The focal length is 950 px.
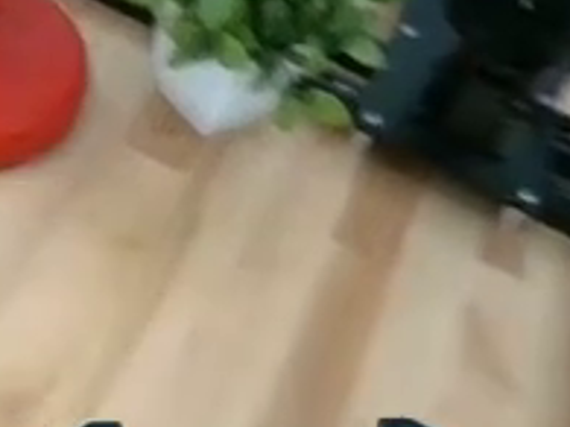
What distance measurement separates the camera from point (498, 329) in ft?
1.840

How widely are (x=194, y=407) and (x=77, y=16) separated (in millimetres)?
287

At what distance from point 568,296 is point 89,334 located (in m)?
0.303

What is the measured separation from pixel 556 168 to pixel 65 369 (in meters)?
0.383

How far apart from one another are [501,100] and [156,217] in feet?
0.741

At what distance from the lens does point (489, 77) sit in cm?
59.2

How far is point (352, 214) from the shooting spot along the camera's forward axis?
1.901 ft

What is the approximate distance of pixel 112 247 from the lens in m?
0.500

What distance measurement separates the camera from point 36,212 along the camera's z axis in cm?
49.7

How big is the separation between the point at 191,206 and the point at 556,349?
228mm

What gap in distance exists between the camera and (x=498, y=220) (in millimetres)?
624

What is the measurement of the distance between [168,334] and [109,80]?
186mm

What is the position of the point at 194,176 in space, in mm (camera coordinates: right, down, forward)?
(-54, -21, 554)

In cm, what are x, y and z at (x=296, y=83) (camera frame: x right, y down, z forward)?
(0.4, -6.7, 51.1)

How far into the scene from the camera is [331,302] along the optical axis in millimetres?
529

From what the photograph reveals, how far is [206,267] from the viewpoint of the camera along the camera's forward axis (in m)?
0.513

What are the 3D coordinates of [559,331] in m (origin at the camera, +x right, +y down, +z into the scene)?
(0.160, 0.071, 0.578)

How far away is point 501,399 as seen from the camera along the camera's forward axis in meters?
0.526
